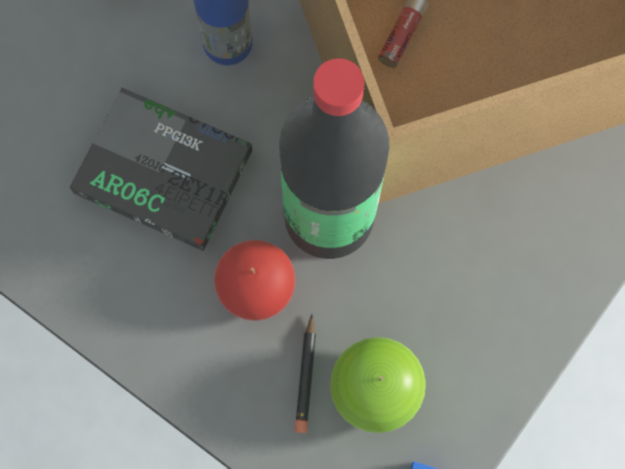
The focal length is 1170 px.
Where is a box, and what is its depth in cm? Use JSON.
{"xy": [161, 168], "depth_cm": 97.4}
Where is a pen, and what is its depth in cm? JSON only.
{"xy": [306, 378], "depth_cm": 94.3}
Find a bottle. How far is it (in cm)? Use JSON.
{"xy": [332, 164], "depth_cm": 77.0}
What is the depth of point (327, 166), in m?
0.772
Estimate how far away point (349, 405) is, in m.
0.892
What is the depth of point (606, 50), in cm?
102.1
